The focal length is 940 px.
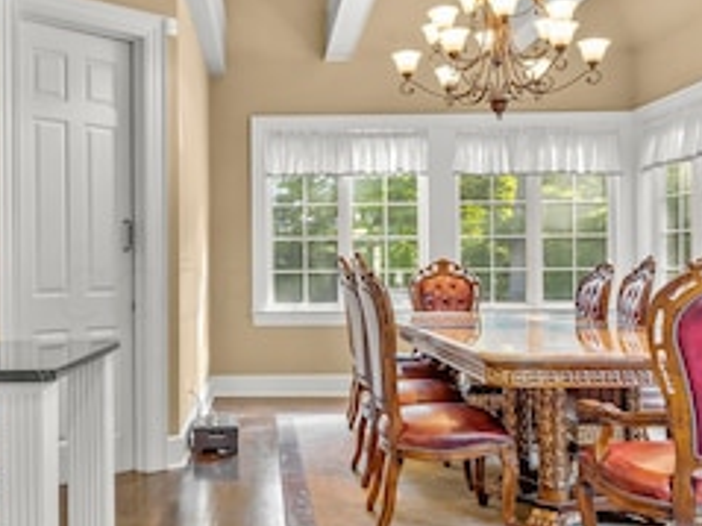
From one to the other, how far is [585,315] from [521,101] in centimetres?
280

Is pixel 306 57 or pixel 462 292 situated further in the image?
pixel 306 57

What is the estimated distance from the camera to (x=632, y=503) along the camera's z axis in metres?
2.93

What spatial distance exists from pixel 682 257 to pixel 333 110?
2.96 metres

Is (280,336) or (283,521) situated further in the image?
(280,336)

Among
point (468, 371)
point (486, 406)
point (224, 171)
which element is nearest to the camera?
point (468, 371)

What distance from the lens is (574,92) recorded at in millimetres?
8138

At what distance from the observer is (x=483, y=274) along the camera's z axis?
8.22m

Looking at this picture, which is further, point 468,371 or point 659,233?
point 659,233

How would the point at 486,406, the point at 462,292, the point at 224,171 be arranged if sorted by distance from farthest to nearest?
1. the point at 224,171
2. the point at 462,292
3. the point at 486,406

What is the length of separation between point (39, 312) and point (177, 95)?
4.95 ft

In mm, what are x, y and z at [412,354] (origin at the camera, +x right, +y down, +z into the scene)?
(346, 544, 5654)

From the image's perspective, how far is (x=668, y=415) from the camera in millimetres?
2840

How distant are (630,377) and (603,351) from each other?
0.55ft

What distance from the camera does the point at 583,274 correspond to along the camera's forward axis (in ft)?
27.0

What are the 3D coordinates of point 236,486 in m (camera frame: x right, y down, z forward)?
(-0.57, 1.10, 4.57)

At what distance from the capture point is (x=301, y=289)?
26.4 feet

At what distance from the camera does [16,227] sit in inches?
170

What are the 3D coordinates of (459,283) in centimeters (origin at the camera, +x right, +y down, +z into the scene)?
(70, 14, 644)

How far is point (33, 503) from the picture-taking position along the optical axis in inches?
79.3

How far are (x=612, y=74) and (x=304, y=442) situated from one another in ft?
14.2

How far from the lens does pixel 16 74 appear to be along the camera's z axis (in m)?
4.34

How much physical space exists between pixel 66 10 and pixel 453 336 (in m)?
2.45
